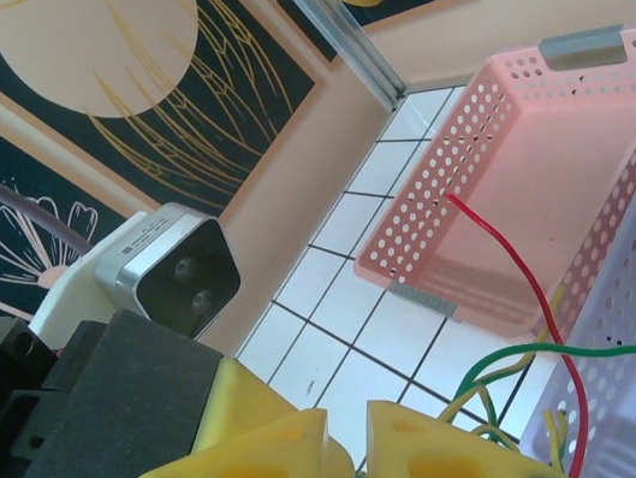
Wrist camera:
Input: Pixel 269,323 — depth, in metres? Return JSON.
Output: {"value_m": 0.676}
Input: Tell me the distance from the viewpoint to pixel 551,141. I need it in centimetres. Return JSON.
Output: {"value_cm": 49.5}
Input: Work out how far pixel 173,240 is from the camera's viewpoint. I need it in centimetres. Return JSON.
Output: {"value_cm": 17.1}
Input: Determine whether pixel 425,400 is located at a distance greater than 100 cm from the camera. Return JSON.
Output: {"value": false}
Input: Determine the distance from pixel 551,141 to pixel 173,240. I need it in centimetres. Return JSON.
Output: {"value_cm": 45.2}
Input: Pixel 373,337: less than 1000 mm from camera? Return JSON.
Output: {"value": true}
